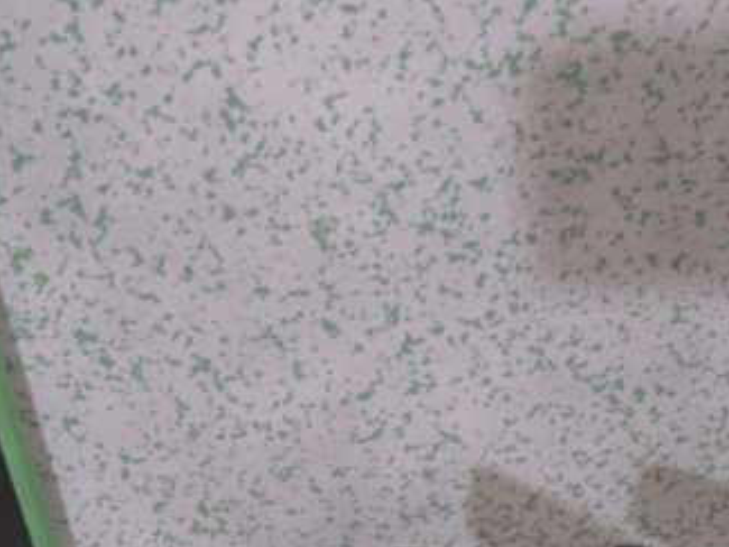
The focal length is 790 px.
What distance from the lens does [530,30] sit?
12.5 cm

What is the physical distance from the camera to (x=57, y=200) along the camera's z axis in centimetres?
12.7

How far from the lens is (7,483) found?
142 mm

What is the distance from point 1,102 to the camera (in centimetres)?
11.8

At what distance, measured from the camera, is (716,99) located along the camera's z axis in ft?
0.443

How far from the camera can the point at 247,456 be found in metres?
0.156

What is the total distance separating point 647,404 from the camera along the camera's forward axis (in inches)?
6.39

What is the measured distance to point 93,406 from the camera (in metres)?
0.146
